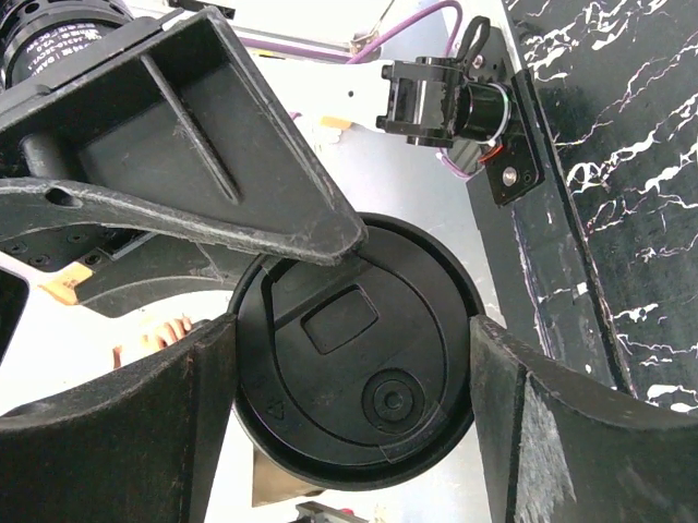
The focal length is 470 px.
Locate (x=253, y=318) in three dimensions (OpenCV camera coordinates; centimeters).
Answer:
(-2.9, 1.7, 14.6)

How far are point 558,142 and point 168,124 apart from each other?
41.2cm

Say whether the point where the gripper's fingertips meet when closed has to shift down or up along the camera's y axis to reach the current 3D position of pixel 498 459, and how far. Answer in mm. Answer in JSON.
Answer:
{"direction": "down", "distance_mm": 28}

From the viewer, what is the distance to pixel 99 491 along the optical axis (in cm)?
7.2

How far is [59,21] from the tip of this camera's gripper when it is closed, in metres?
0.15

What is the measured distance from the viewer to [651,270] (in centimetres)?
37.0

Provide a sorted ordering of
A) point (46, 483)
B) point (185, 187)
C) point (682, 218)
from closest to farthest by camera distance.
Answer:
1. point (46, 483)
2. point (185, 187)
3. point (682, 218)

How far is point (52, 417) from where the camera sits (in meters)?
0.07

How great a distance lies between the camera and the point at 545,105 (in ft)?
1.53

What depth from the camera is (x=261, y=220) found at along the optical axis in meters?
0.12

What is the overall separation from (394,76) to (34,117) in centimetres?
36.2

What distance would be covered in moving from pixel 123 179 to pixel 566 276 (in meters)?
0.42

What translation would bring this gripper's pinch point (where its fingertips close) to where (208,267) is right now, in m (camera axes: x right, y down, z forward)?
(-0.053, -0.017, 0.028)

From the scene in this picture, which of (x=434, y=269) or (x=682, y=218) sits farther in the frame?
(x=682, y=218)

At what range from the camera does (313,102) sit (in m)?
0.46

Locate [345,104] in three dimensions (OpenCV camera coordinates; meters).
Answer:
(-0.003, -0.151, 0.456)

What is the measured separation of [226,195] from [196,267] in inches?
2.29

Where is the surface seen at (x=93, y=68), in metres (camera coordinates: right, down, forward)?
(-0.071, -0.054, 0.135)

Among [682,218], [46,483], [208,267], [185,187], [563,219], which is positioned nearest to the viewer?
[46,483]

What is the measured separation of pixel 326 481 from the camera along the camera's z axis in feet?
0.45

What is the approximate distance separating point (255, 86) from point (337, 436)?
10.2 centimetres

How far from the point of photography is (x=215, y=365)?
0.402 ft

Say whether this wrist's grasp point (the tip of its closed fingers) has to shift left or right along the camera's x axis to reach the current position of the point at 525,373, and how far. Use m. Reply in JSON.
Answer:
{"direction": "right", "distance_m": 0.033}

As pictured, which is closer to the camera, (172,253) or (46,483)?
(46,483)

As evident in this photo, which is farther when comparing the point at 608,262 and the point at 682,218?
the point at 608,262

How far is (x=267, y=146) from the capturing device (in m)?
0.13

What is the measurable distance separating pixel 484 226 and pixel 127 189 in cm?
47.5
